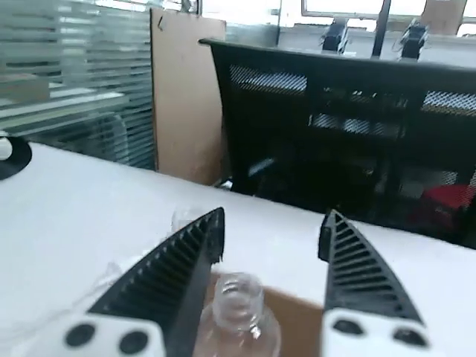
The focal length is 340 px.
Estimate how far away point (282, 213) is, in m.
0.44
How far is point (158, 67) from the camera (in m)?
0.86
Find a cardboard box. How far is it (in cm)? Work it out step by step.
Location: (20, 88)
Edges: (24, 74), (24, 102)
Span in the image = 102 - 74 = 28 px
Real span ≈ 5.9 cm
Depth = focal length * real span / span in the image = 340 * 5.9 / 28 = 71.6 cm
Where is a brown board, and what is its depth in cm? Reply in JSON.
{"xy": [187, 104], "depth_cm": 100.7}
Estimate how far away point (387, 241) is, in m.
0.40
